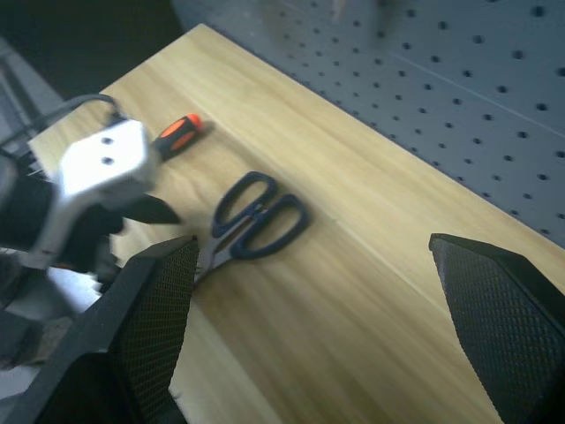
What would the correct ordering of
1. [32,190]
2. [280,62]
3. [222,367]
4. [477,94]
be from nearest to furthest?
[32,190] < [477,94] < [222,367] < [280,62]

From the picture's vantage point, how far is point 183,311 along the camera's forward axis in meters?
0.09

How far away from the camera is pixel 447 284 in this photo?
3.69 inches

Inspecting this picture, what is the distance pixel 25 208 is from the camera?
0.20 metres

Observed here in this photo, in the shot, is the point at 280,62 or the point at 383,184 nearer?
the point at 383,184

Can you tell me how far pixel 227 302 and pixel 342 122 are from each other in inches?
8.49

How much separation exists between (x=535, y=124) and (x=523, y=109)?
1.2 centimetres

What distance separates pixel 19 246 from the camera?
0.679 feet

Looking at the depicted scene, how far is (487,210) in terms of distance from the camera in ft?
0.94

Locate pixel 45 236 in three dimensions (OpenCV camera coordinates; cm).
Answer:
(-14.0, 1.5, 20.7)

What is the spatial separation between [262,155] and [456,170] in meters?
0.18

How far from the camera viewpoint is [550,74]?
18.9 centimetres

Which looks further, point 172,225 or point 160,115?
point 160,115

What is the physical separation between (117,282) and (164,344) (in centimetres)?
1.7

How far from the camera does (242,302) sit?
0.29 m

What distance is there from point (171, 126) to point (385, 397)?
1.053 ft

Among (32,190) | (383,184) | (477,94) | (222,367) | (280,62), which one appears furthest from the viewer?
(280,62)

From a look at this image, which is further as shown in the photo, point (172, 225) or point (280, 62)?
point (280, 62)

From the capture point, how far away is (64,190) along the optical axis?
0.664ft

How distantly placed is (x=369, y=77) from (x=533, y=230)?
0.18 m

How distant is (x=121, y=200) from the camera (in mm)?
213

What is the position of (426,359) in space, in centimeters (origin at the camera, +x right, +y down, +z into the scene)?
(10.4, 10.4, 24.2)

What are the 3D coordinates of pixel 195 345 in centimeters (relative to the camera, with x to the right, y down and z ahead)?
(-6.6, 10.8, 27.8)
